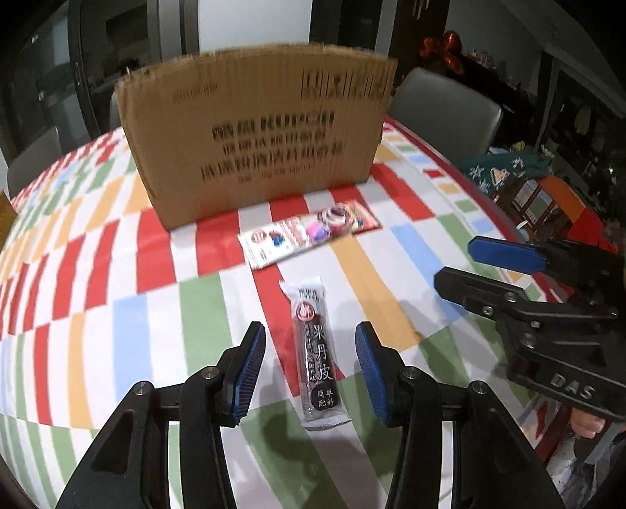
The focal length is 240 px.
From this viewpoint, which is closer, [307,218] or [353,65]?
[353,65]

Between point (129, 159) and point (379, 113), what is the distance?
1.294ft

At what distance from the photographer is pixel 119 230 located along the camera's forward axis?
20.7 cm

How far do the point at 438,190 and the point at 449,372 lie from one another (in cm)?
23.9

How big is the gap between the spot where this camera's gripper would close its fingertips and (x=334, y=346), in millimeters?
40

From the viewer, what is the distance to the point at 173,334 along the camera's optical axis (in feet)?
0.51

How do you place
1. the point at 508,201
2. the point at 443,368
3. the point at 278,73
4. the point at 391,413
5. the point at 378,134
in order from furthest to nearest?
the point at 508,201
the point at 378,134
the point at 443,368
the point at 278,73
the point at 391,413

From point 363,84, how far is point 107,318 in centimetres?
29.9

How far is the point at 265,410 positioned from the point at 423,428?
0.11m

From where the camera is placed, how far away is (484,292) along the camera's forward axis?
0.313ft

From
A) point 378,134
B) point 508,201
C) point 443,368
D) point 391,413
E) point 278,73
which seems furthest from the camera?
point 508,201

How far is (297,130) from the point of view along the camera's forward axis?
0.586ft

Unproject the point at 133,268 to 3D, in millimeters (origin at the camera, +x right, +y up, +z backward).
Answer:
(-166, -2, -182)

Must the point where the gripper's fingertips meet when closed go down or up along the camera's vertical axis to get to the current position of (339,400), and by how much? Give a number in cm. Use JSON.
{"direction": "down", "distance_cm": 4.8}

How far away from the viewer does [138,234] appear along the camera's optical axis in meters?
0.20

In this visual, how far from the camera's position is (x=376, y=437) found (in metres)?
0.12

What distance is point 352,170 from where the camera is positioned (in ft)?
0.80

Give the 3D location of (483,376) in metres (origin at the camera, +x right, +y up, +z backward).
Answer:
(0.145, -0.092, -0.146)

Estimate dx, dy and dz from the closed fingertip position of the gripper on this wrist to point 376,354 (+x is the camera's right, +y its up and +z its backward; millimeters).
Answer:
(27, 0, 42)

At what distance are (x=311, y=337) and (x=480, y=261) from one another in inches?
5.02

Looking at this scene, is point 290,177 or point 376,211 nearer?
point 290,177

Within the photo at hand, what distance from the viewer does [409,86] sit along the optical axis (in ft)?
1.95

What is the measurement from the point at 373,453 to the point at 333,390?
0.183 feet

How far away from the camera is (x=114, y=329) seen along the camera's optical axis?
147 millimetres

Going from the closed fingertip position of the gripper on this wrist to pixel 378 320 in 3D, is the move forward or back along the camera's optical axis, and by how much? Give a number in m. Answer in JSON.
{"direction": "forward", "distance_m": 0.044}

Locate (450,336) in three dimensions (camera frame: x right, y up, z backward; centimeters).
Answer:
(11.6, -5.8, -16.8)

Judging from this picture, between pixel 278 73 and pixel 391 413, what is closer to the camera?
pixel 391 413
